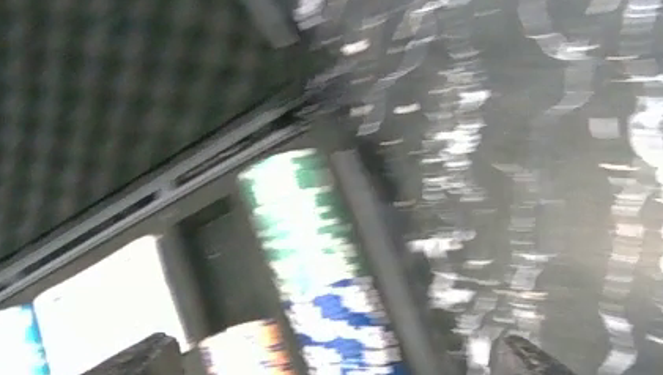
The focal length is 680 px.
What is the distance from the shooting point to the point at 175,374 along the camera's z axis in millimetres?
150

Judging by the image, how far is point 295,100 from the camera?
344 millimetres

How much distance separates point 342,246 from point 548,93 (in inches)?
5.09

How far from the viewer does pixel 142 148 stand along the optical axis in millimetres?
387

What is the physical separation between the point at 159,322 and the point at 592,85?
24.9cm

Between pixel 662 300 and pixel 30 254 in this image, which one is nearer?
pixel 662 300

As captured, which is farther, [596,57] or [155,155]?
[155,155]

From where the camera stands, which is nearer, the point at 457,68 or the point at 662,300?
the point at 662,300

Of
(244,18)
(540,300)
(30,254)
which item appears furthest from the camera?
(30,254)

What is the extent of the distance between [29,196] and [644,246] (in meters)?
0.341

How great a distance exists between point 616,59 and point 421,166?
10.9cm

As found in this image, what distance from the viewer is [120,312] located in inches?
14.58

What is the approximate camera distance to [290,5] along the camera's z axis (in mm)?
417

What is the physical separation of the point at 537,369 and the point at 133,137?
12.30 inches

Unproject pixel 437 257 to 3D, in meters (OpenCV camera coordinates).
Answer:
(0.056, 0.037, 0.355)

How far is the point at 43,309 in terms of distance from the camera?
39.8cm

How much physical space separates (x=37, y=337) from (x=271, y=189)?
186 mm

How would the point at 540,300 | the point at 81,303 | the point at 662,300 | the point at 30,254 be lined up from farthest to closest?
the point at 30,254 > the point at 81,303 > the point at 540,300 > the point at 662,300

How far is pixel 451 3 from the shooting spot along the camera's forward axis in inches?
14.62

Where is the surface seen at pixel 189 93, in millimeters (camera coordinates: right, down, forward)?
(-74, -48, 371)

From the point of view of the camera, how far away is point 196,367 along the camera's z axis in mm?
348

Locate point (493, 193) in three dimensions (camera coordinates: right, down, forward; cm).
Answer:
(8.3, 0.3, 34.7)

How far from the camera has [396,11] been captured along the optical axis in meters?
0.385
